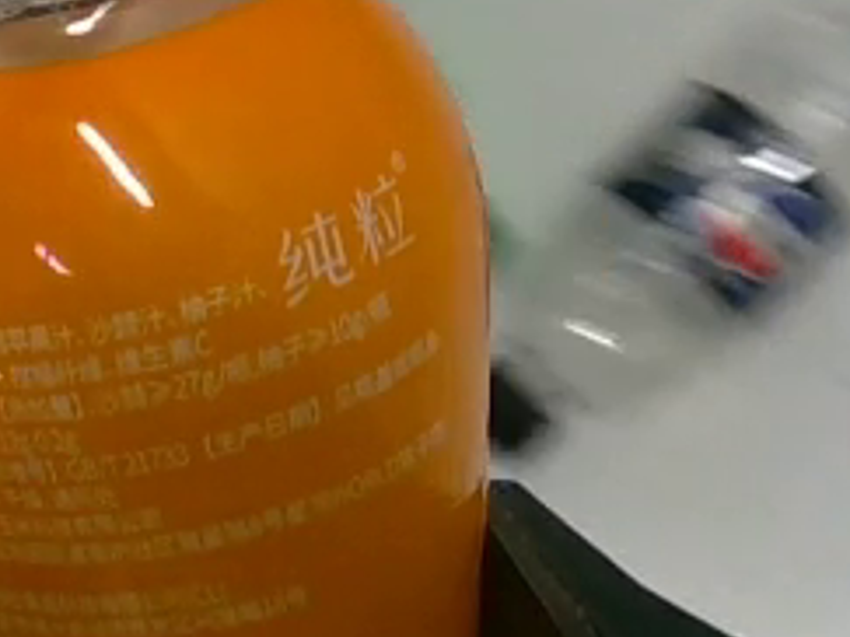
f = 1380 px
closer to viewer the orange bottle @ x=159, y=267 vs the labelled bottle @ x=806, y=124: the orange bottle
the dark blue label camera distance: 357 mm
the dark blue label grasp width: 50 mm
